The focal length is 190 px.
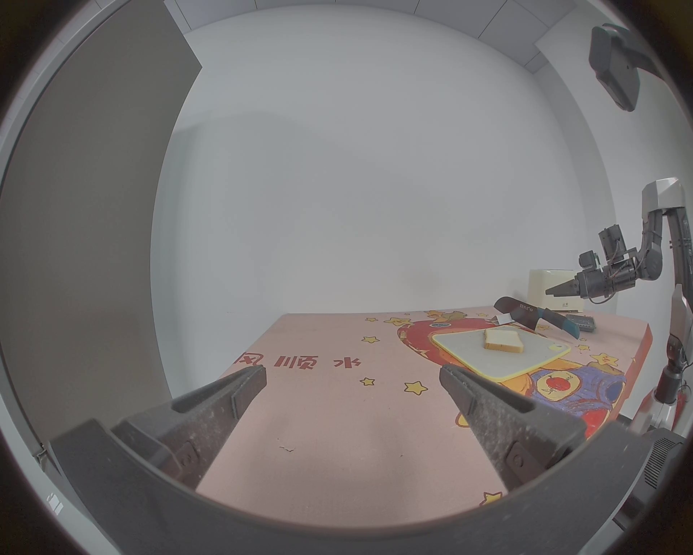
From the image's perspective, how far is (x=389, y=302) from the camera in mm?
637

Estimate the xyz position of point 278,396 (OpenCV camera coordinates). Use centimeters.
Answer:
(-8.4, 14.0, 19.3)

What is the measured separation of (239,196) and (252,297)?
14.08 inches

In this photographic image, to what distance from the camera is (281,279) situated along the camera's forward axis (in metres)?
0.598

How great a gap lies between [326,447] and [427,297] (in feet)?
1.996

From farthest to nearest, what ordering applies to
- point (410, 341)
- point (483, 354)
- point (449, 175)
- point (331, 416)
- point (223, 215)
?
point (449, 175) > point (223, 215) > point (410, 341) > point (483, 354) > point (331, 416)

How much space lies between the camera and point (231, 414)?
6.4cm

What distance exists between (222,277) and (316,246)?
13.61 inches

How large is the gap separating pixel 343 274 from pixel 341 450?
51.9 centimetres

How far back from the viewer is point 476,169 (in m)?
0.647

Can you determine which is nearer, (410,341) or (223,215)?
(410,341)

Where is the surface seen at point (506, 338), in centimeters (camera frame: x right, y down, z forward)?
(32.0, 12.1, 30.3)

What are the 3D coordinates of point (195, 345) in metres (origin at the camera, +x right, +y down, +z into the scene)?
(-0.593, 0.257, 0.575)

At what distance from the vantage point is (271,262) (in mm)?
592

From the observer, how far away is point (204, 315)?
575 millimetres

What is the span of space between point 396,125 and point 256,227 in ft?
2.172

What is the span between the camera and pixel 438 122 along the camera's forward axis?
24.55 inches

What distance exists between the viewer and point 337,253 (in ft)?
2.009

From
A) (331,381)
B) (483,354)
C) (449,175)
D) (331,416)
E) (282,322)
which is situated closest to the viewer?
(331,416)

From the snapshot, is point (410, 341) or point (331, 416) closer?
point (331, 416)

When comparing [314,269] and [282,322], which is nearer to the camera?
[282,322]

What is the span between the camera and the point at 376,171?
610 mm

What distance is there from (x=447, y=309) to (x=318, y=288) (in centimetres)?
48.3
